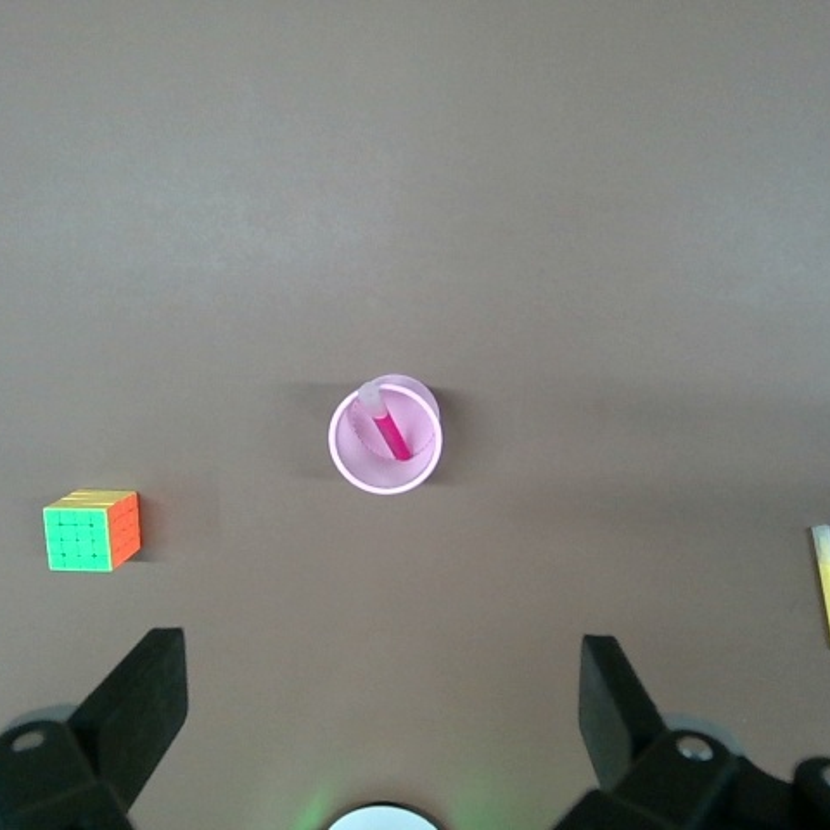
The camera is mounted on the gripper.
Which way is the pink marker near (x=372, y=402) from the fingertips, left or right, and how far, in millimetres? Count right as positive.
-32

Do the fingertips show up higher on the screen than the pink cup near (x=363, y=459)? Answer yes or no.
no

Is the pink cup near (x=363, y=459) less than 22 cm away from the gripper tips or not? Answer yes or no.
no

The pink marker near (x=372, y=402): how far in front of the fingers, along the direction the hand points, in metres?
0.376

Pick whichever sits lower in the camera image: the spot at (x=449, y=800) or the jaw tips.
the spot at (x=449, y=800)

